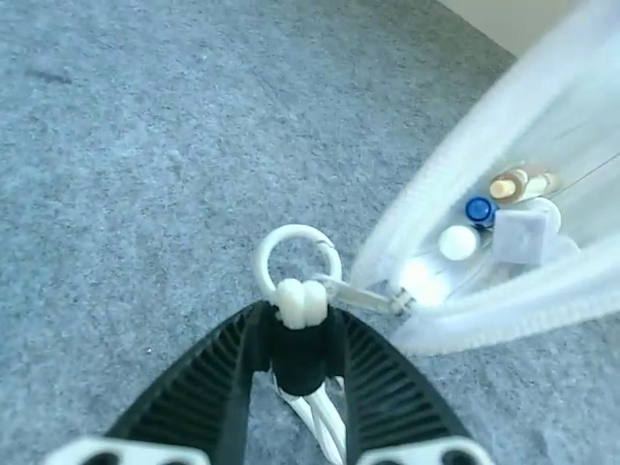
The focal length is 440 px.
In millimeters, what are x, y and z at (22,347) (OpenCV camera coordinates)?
(-122, 47, 179)

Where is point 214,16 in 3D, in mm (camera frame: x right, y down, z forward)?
(-95, -193, 392)

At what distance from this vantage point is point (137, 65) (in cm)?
31.8

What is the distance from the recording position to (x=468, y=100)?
0.397m

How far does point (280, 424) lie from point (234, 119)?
0.669ft

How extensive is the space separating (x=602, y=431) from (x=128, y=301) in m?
0.236

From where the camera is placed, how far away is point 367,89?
0.370 meters

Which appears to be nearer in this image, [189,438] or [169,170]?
[189,438]

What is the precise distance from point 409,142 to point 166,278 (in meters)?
0.207

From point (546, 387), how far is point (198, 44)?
342 millimetres

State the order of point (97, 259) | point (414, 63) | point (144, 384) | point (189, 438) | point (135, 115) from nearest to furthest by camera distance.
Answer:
point (189, 438), point (144, 384), point (97, 259), point (135, 115), point (414, 63)

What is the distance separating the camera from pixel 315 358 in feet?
0.384

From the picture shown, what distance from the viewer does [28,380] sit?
0.172m

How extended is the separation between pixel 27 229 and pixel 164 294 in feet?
0.248

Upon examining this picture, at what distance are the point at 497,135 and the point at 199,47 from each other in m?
0.291

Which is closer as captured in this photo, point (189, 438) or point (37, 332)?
point (189, 438)

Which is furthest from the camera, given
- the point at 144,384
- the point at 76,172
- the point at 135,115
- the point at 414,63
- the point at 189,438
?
the point at 414,63

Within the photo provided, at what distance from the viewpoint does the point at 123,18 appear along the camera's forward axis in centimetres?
35.5

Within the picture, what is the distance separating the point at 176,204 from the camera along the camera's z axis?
0.799 feet

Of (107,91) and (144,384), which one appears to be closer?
(144,384)

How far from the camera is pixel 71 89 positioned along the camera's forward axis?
0.285 meters

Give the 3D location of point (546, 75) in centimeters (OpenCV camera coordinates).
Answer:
(6.5, -4.6, 12.7)

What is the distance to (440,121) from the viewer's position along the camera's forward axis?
14.31 inches
